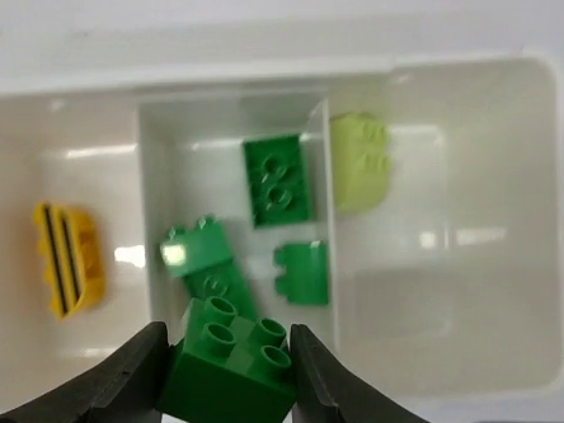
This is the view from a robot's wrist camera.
sideways offset of the green brick located at (302,285) from fingertips: 3.2 cm right
fingertip approach offset of the green brick located at (302,285): 7.1 cm
tool tip to the white plastic tray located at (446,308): 19.1 cm
depth at the dark green lego located at (229,384): 12.1 cm
